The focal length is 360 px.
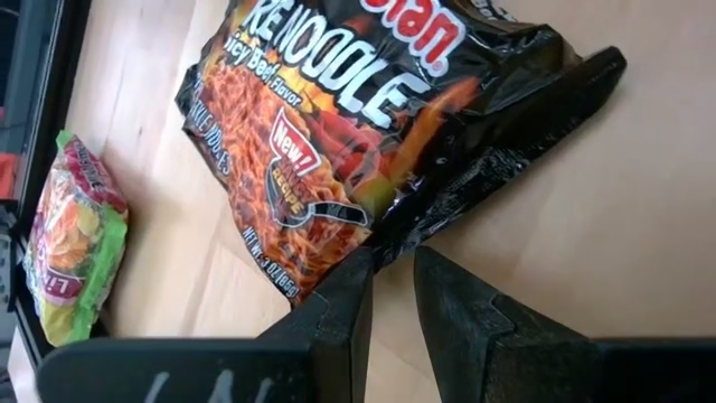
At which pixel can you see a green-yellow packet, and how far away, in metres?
[72,242], 0.229 metres

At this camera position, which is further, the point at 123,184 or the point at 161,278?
the point at 123,184

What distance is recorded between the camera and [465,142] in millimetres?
92

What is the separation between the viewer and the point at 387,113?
97mm

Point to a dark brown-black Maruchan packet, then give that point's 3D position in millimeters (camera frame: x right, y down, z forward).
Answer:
[324,146], at (-11, -18, 107)

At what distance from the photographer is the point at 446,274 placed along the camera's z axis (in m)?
0.084

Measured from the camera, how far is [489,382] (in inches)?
2.32

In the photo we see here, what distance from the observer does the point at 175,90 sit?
0.773 feet

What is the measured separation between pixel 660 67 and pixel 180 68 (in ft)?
0.805

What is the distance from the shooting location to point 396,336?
127mm

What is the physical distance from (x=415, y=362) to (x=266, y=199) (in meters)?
0.074

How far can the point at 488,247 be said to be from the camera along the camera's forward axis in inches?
4.35

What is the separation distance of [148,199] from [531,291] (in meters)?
0.242

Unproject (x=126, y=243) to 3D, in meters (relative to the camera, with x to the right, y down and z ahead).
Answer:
(-0.168, 0.027, 0.258)

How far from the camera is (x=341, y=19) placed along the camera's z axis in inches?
4.36

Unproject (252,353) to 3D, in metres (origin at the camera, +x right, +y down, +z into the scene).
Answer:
(-0.010, 0.014, 0.034)

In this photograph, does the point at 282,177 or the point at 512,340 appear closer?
the point at 512,340

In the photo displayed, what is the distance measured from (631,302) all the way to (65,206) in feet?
0.999

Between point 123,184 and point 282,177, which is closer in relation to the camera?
point 282,177
